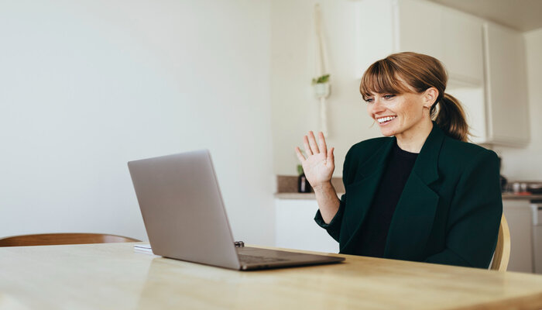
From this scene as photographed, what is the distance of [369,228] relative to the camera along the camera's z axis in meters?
1.54

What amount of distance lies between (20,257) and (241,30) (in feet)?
7.83

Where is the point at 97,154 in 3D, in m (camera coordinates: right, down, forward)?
(-0.88, 0.00, 2.64)

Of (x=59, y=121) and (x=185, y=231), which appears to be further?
(x=59, y=121)

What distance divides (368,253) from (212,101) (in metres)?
1.81

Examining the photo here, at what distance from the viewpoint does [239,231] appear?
3.19 meters

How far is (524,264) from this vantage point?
142 inches

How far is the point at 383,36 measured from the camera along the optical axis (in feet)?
12.1

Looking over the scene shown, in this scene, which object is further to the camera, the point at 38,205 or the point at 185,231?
the point at 38,205

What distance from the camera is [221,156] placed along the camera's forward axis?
3.12 meters

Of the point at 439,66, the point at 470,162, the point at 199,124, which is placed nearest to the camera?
the point at 470,162

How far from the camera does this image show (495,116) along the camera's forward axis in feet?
14.3

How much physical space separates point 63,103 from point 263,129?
4.09 feet

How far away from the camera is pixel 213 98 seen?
3.11 metres

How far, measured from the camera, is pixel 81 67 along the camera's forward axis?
263 cm

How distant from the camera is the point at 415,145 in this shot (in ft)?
5.25

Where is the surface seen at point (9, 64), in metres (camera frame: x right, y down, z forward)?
(-1.22, -0.42, 2.42)

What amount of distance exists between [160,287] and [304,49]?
118 inches

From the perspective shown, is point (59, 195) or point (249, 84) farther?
point (249, 84)

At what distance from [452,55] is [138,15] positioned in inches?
96.0

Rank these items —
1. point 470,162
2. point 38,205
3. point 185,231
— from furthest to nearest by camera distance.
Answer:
point 38,205 → point 470,162 → point 185,231

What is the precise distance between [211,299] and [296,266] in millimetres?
318

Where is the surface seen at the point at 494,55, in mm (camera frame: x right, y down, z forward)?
(1890, -842, 4406)
